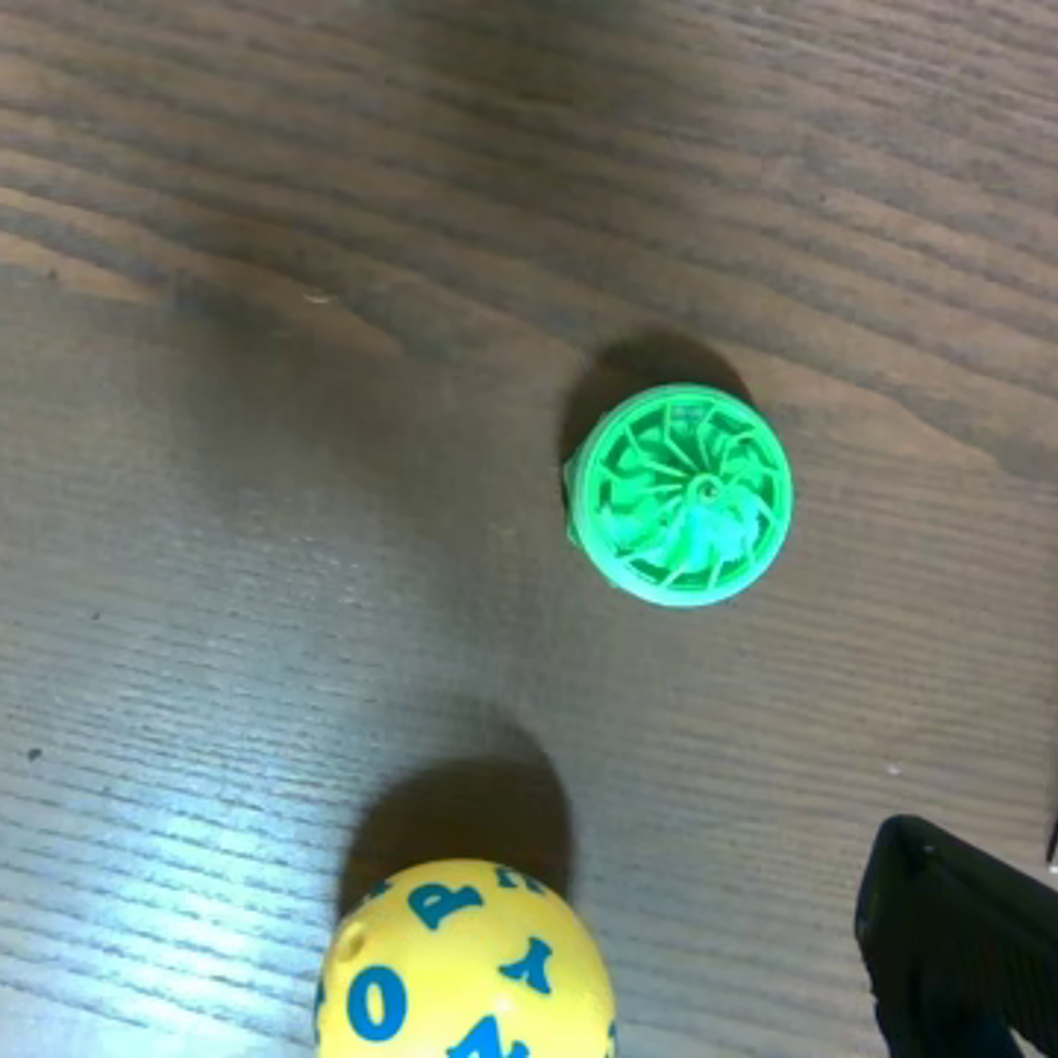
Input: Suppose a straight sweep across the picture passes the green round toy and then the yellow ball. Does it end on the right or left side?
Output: left
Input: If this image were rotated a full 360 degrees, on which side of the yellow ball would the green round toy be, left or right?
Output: right
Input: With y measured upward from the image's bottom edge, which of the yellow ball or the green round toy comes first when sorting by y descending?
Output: the green round toy
